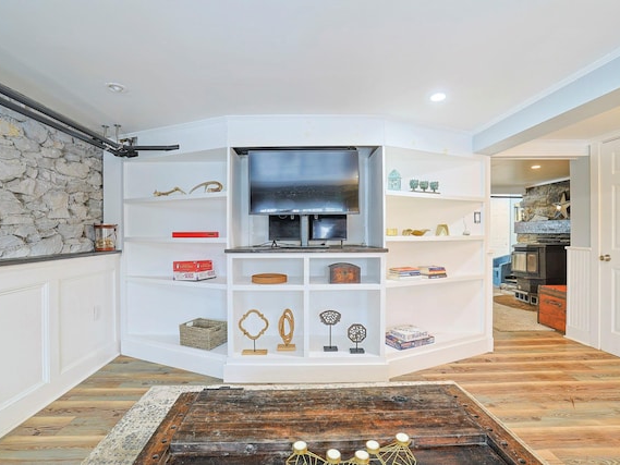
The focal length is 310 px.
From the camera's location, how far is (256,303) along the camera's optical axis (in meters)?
3.04

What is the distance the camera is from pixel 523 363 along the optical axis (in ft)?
10.0

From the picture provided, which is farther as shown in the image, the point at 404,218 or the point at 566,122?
the point at 404,218

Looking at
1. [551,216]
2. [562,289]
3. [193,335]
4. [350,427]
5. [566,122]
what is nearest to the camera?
[350,427]

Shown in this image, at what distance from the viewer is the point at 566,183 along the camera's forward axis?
18.5ft

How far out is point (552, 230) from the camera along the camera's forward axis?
228 inches

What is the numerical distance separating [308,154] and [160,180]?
166 cm

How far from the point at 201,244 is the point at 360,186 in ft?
5.84

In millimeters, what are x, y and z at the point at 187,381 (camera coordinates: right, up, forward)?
(-1046, -1275, 2569)

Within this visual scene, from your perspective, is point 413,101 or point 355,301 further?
point 355,301

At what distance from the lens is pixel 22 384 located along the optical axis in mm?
2033

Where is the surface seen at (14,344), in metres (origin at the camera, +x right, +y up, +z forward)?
(-2.00, -0.76, 1.99)

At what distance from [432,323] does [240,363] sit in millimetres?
2056

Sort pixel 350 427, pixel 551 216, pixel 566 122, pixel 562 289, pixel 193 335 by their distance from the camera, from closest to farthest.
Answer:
pixel 350 427 → pixel 566 122 → pixel 193 335 → pixel 562 289 → pixel 551 216

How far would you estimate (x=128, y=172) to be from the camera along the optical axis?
10.5 feet

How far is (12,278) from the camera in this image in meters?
1.98

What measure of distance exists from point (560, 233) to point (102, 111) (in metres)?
6.99

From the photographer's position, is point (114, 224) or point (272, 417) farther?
point (114, 224)

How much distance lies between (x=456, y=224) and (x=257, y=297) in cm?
228

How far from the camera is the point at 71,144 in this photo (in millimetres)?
2700

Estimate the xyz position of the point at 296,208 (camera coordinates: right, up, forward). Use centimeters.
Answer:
(-12, 22, 277)

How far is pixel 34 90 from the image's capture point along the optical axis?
2101 mm

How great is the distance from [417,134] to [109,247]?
3226 mm
